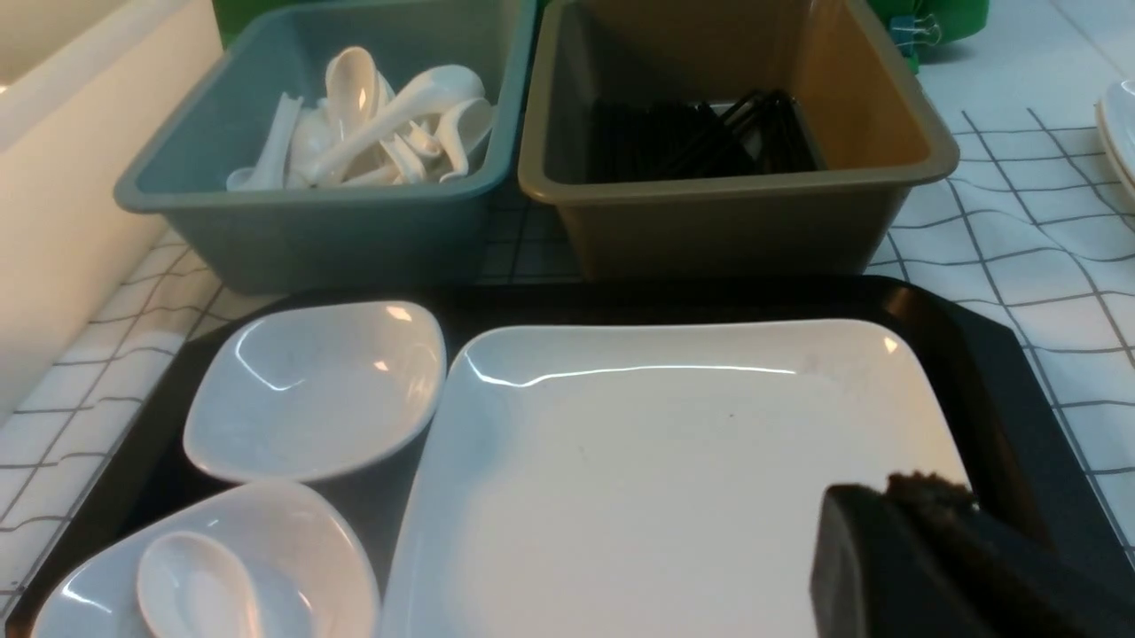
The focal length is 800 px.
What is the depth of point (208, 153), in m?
0.561
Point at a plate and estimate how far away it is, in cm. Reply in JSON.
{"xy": [640, 448], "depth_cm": 40.9}
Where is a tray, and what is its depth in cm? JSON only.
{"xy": [1022, 468], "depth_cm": 34.2}
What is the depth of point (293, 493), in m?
0.366
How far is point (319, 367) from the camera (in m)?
0.462
